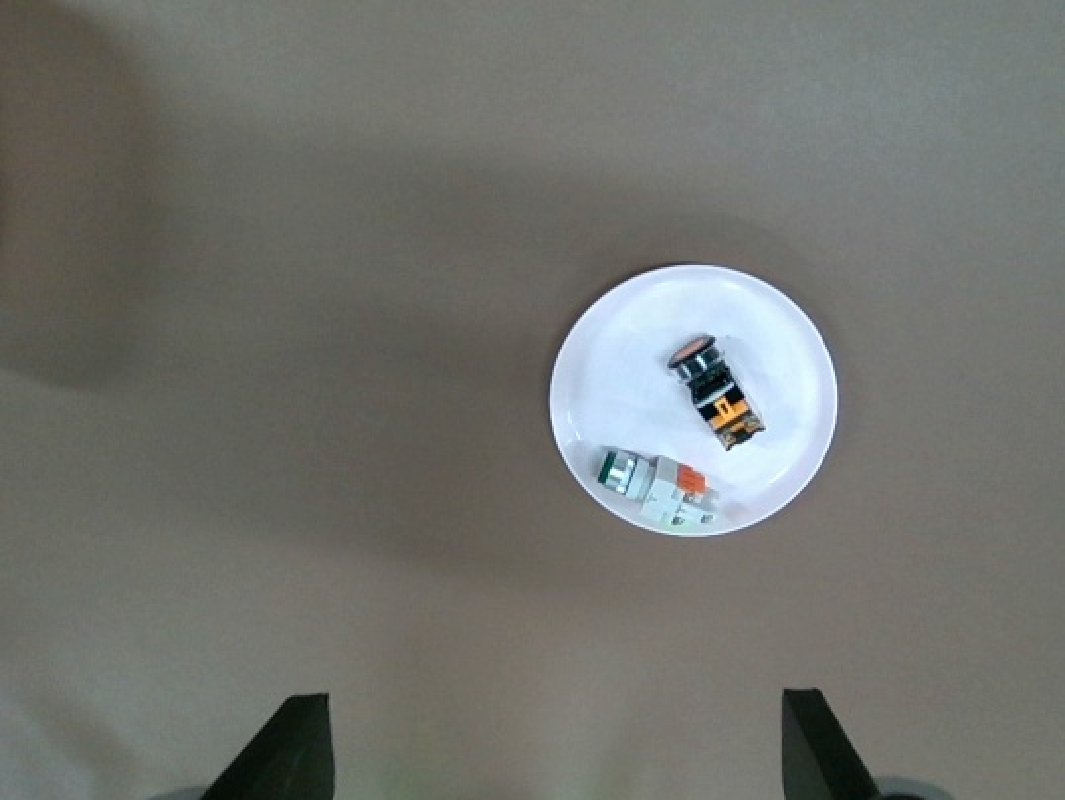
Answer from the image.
the plate @ (616,399) - width = 184 mm
